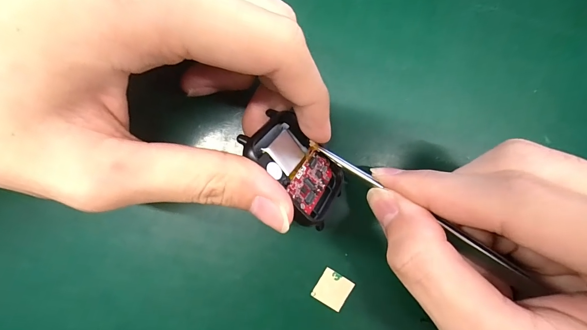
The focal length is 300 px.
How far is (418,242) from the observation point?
10.2cm

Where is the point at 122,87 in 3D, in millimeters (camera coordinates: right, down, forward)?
(-51, -23, 90)

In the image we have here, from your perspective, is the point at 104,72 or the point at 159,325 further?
the point at 159,325

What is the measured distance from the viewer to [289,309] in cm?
14.2

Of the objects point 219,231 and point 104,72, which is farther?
point 219,231

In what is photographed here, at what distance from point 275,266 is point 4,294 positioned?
125 millimetres

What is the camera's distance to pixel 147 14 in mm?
73

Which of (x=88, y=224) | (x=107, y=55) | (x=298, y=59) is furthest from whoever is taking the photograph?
(x=88, y=224)

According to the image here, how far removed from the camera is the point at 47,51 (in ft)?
0.243

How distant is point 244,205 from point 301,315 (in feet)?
0.224

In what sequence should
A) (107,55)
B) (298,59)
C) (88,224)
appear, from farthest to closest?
(88,224)
(298,59)
(107,55)

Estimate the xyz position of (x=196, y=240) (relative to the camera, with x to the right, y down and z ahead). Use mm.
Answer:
(-45, 35, 141)

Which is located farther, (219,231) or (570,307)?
(219,231)

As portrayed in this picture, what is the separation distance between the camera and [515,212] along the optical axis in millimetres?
88

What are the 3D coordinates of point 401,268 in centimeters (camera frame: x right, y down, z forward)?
(3.7, 3.5, 10.4)

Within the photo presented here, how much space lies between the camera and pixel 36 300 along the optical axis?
0.141 metres

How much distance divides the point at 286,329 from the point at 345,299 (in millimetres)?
31

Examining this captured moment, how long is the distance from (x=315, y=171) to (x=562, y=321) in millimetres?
92

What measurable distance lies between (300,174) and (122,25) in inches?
3.12

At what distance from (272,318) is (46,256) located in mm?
107

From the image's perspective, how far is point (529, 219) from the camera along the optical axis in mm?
86

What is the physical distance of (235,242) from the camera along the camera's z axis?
0.141m

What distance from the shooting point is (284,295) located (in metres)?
0.142
